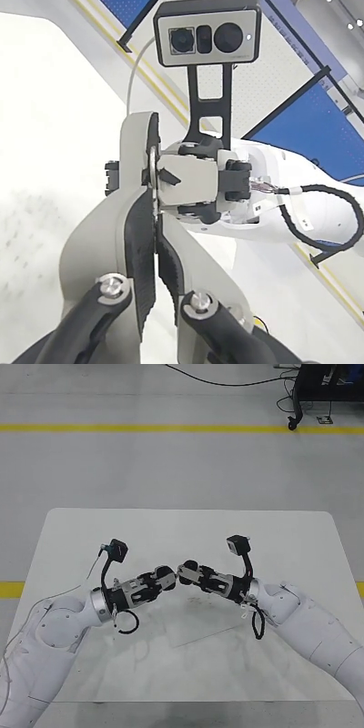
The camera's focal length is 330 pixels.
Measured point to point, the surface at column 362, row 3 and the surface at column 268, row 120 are 4.8m apart.
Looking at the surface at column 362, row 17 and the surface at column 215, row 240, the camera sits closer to the surface at column 215, row 240.
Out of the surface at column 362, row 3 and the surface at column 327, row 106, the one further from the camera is the surface at column 362, row 3.
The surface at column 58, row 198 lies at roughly 0.4m from the camera.
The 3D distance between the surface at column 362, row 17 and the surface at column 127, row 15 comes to 5.2m.
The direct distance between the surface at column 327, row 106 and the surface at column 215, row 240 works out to 2.7m.
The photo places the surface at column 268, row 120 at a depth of 3.1m.
